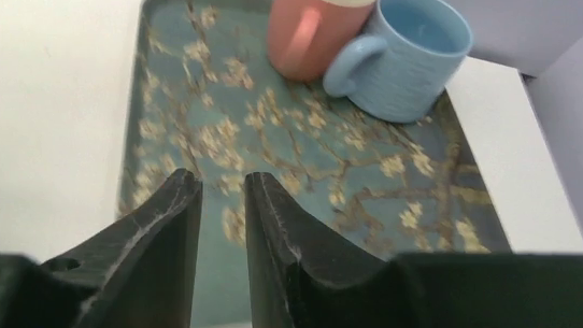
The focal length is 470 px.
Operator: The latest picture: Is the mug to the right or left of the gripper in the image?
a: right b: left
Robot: a
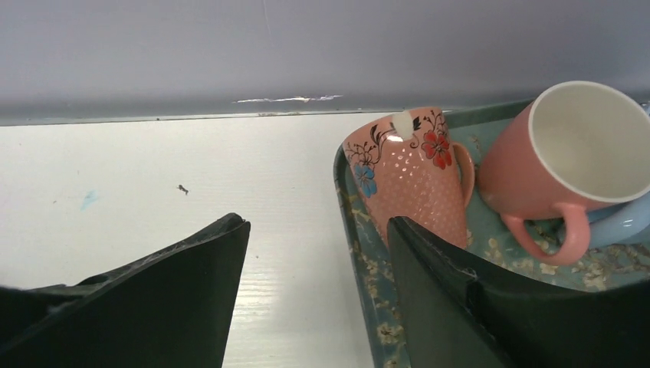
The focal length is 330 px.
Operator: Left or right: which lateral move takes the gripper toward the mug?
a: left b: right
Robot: b
